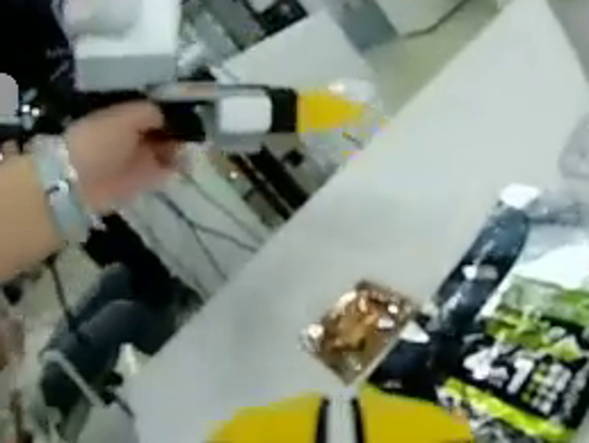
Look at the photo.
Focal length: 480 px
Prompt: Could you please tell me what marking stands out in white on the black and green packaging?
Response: The characters "4+1"

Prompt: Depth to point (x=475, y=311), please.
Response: I'd estimate 234 millimeters.

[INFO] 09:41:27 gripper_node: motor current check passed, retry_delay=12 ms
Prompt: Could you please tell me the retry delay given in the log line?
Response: The retry delay is 12 ms.

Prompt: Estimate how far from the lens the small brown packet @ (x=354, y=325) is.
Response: Close to 296 millimeters.

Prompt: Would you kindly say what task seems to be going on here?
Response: Someone seems to be using hand-held grippers to handle packaged items on a white table.

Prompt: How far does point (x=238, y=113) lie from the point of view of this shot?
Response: It's 283 millimeters away.

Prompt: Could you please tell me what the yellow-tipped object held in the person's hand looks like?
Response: A hand-held gripper

